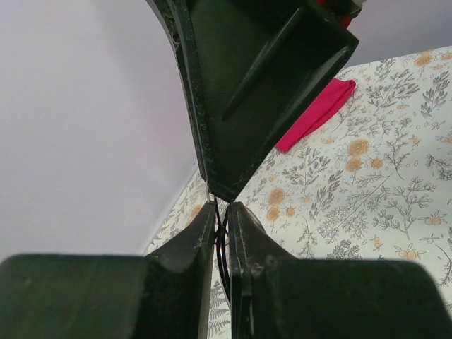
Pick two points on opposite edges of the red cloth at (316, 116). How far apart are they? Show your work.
Physical span ≈ 20.5 cm
Endpoints: (285, 152), (348, 80)
Apparent span = √((348 - 285)² + (152 - 80)²) = 96 px
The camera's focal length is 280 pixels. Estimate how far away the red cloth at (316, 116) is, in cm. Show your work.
Depth = focal length × physical span / apparent span = 280 × 20.5 / 96 = 59.8 cm
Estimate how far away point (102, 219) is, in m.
0.712
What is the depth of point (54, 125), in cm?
62.5
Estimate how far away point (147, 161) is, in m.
0.772
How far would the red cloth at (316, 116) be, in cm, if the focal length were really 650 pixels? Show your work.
Depth = focal length × physical span / apparent span = 650 × 20.5 / 96 = 138.8 cm
